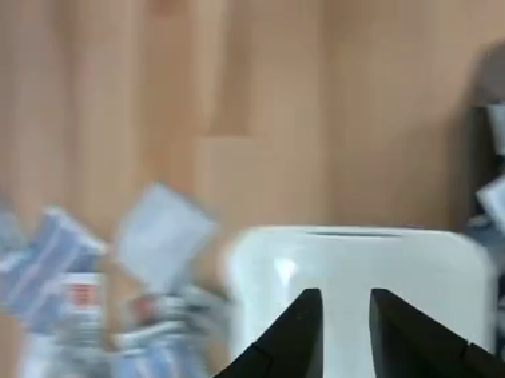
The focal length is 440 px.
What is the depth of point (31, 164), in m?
0.323
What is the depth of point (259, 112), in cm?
31.4
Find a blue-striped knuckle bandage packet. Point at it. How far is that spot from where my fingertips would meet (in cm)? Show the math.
Where the fingertips would meet: at (356, 315), depth: about 10.9 cm
Blue-striped knuckle bandage packet: at (66, 251), depth: about 31.6 cm
Ahead = object depth - fingertip depth = 31.6 - 10.9 = 20.7 cm
Right of the fingertips: about -19.1 cm
Down from the fingertips: about -1.0 cm
Straight-line distance = sqrt(ahead^2 + right^2 + down^2) = sqrt(20.7^2 + (-19.1)^2 + (-1.0)^2) = 28.2 cm
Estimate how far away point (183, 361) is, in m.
0.300
